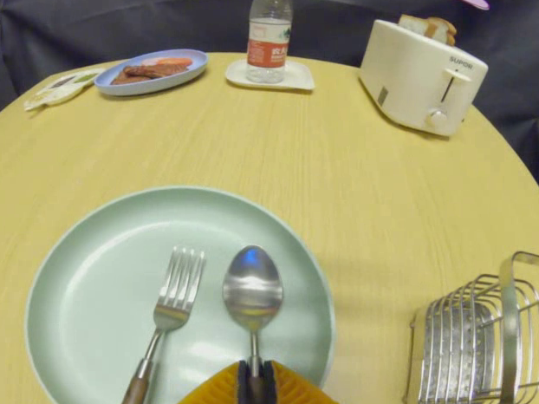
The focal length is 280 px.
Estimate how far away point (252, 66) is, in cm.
33.9
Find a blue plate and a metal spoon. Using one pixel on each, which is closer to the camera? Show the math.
Blue plate: at (152, 87), depth ≈ 32.0 cm
Metal spoon: at (252, 289), depth ≈ 16.7 cm
Compare the depths: 16.7 < 32.0
Closer to the camera: metal spoon
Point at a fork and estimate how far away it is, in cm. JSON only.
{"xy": [169, 307], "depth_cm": 16.5}
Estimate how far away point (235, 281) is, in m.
0.17
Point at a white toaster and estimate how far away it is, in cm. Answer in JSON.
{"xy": [420, 78], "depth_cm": 24.1}
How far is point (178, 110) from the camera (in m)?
0.31
